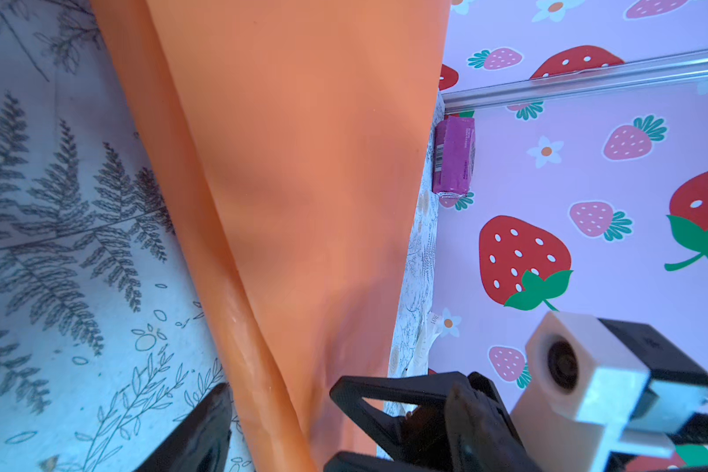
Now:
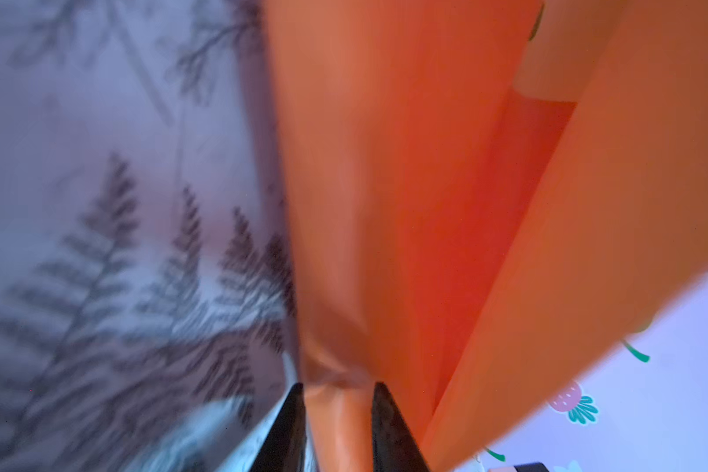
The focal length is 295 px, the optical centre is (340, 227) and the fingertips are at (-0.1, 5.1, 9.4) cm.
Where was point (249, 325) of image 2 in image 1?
[128, 229]
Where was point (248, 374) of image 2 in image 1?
[132, 267]
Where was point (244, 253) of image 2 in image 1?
[116, 175]
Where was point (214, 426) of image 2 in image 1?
[103, 298]
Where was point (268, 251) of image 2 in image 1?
[139, 178]
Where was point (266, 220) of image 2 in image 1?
[135, 156]
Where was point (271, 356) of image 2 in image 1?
[154, 260]
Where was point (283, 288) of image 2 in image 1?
[158, 210]
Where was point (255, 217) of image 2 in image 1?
[124, 152]
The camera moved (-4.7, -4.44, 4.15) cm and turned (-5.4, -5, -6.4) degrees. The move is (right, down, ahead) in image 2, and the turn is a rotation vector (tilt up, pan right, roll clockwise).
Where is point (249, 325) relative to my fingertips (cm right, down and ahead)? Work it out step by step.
In image 1: (128, 229)
Lens distortion: small
Corrected for the turn = (128, 229) rotated by (5.4, 5, 6.4) degrees = (166, 181)
Parallax in y = 181 − 325 = -144 px
Pixels from centre = 181 − 227 = -46 px
Depth = (focal length × move down − pixels from centre × move ahead) ÷ parallax = (295 × (-4.44) − (-46) × 4.15) ÷ (-144) = (-1309.8 − (-190.9)) ÷ (-144) = -1118.9 ÷ (-144) = 7.8 cm
Right of the camera ≈ -2.4 cm
Down from the camera ≈ 2.4 cm
From the fingertips = (right, down, depth) − fingertips = (-2.4, 2.4, 7.8) − (-0.1, 5.1, 9.4) = (-2.3, -2.7, -1.6) cm
Is that point where the fingertips would close? no
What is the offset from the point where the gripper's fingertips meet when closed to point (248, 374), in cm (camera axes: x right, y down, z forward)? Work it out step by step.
In image 1: (132, 267)
Lens distortion: small
Corrected for the turn = (132, 267) rotated by (5.4, 5, 6.4) degrees = (168, 217)
Parallax in y = 217 − 374 = -157 px
Pixels from centre = 217 − 227 = -10 px
Depth = (focal length × move down − pixels from centre × move ahead) ÷ parallax = (295 × (-4.44) − (-10) × 4.15) ÷ (-157) = (-1309.8 − (-41.5)) ÷ (-157) = -1268.3 ÷ (-157) = 8.1 cm
Right of the camera ≈ -2.5 cm
Down from the camera ≈ 3.7 cm
From the fingertips = (right, down, depth) − fingertips = (-2.5, 3.7, 8.1) − (-0.1, 5.1, 9.4) = (-2.4, -1.4, -1.3) cm
Is that point where the fingertips would close? maybe
